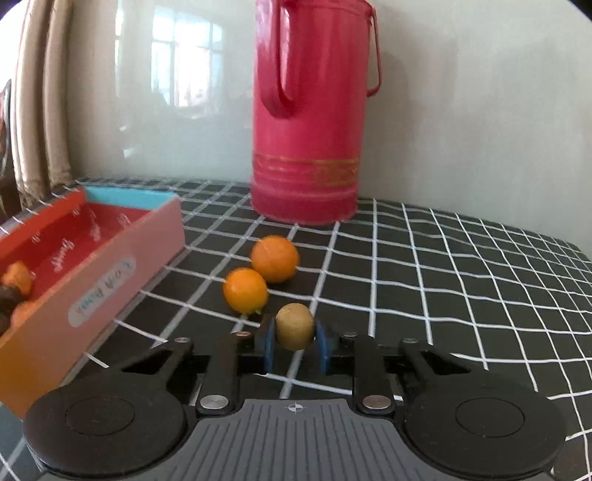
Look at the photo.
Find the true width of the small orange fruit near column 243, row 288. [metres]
That'd be about 0.031 m.
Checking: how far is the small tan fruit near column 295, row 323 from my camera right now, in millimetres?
Maybe 127 mm.
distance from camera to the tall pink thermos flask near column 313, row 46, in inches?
Its depth is about 8.8 in.
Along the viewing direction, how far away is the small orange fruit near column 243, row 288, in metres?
About 0.187 m from the camera.
